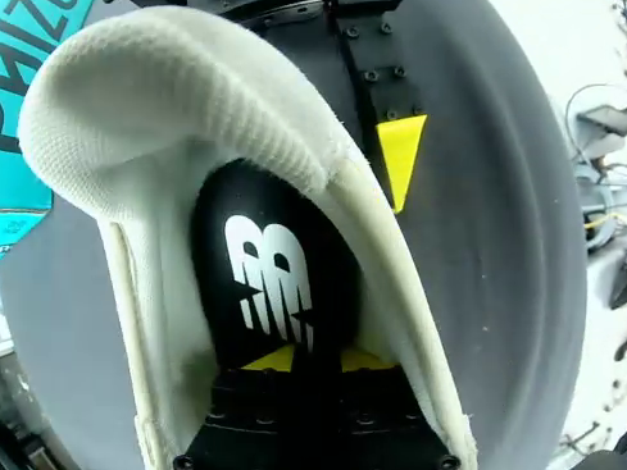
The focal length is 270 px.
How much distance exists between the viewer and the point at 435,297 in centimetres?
12.5

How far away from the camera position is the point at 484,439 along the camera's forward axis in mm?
122

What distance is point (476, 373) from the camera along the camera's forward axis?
12.3cm

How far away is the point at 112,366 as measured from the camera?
6.06 inches

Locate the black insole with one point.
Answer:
(275, 268)

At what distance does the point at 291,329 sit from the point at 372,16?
5.36 inches

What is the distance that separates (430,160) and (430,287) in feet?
0.209

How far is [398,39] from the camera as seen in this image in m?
0.123

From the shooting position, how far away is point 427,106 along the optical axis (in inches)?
4.83

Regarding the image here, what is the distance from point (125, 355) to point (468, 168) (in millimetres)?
256

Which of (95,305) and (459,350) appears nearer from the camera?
(459,350)

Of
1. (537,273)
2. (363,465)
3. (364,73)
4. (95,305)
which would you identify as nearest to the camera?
(363,465)

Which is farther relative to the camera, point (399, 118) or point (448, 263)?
point (448, 263)

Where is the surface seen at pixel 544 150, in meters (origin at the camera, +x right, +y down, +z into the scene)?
(0.141, -0.052, 0.115)

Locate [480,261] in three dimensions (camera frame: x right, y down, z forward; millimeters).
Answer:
(87, 14, 122)

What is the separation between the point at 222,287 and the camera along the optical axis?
10.7 cm

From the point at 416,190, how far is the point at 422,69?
0.072 m

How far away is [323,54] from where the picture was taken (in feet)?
0.419
